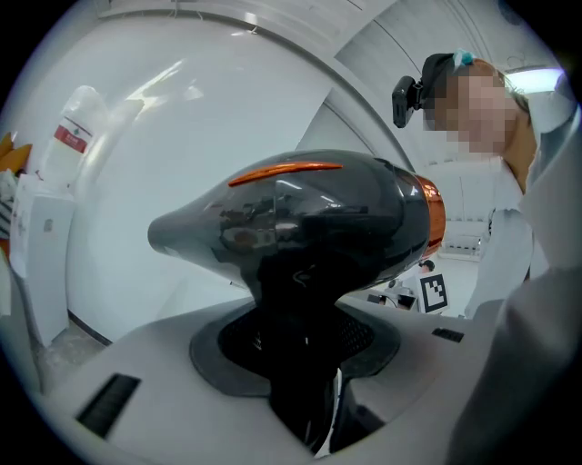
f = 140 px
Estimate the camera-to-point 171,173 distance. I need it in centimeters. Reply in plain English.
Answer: Point 171,173 sits about 50.5 centimeters away.
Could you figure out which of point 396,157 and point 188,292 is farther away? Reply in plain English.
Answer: The farther one is point 396,157.
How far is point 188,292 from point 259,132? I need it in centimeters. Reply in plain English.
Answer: Roughly 90.6 centimeters.
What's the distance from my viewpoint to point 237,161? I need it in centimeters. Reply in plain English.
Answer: I'd estimate 63.9 centimeters.
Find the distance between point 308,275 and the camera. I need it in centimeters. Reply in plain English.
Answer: Roughly 7.8 centimeters from the viewpoint.
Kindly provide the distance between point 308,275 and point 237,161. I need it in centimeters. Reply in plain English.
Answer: It's about 73.9 centimeters.
